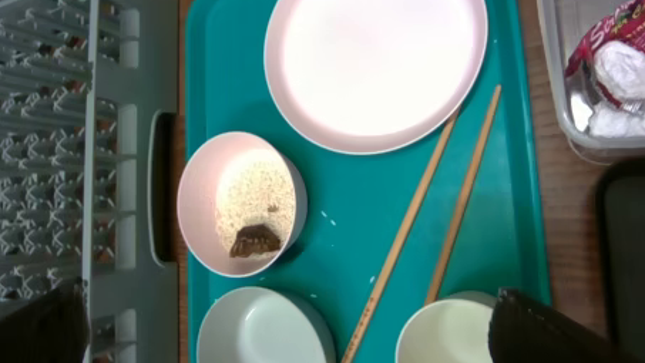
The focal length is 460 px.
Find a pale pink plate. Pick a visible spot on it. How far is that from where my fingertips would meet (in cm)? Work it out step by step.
Where the fingertips would meet: pixel (285, 310), depth ≈ 9.5 cm
Pale pink plate: pixel (378, 23), depth ≈ 38.4 cm
Ahead = object depth - fingertip depth = 38.4 - 9.5 = 28.9 cm
Right of the fingertips ≈ 7.6 cm
Down from the fingertips ≈ -13.3 cm
Distance = √(ahead² + right² + down²) = √(28.9² + 7.6² + (-13.3)²) = 32.7 cm
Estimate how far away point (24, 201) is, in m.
0.57
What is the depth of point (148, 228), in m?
0.44
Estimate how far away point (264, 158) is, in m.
0.41
